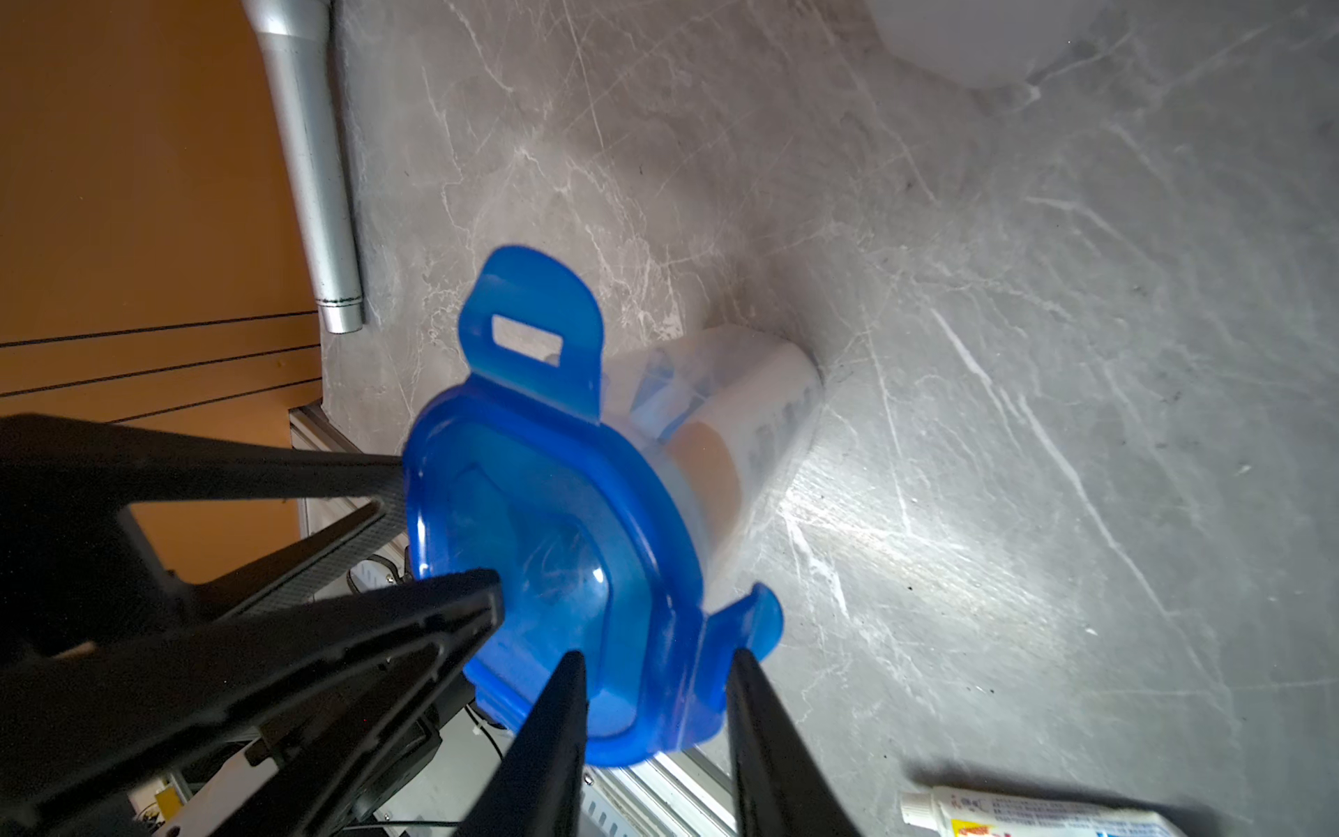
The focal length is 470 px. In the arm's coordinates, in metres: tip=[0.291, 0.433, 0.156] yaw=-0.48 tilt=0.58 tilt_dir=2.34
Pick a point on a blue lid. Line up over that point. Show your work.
Blue lid: at (537, 498)
Going straight down, the gripper lands at: (657, 675)
Error right in the image ≈ -0.023 m
Error up in the image ≈ 0.034 m
Image right, in the arm's axes = (cos(yaw), sin(yaw)) = (cos(-0.48), sin(-0.48)) = (0.887, -0.462)
Image up, in the arm's axes = (-sin(yaw), cos(yaw)) = (0.462, 0.887)
Move = error right × image right + error up × image up = -0.023 × (0.887, -0.462) + 0.034 × (0.462, 0.887) = (-0.005, 0.041) m
New position = tip + move = (0.291, 0.433) + (-0.005, 0.041) = (0.286, 0.474) m
Distance to move = √((-0.005)² + 0.041²) = 0.041 m
Lined up before the move (within 0.02 m)? 0.041 ≥ 0.02, so no
